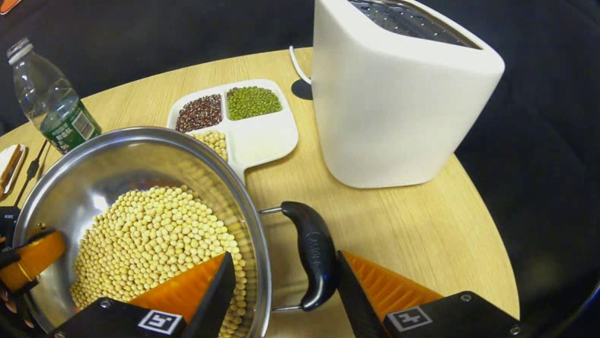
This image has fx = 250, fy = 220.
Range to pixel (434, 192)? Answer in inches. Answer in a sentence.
The depth of pixel (434, 192) is 9.0 in.

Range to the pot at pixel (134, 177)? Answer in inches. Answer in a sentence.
The depth of the pot at pixel (134, 177) is 8.3 in.

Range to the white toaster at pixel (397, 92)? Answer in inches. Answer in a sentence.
The depth of the white toaster at pixel (397, 92) is 5.2 in.

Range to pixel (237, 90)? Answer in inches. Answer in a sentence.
The depth of pixel (237, 90) is 12.8 in.

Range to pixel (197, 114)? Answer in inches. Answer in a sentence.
The depth of pixel (197, 114) is 11.8 in.

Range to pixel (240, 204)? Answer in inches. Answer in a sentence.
The depth of pixel (240, 204) is 5.7 in.

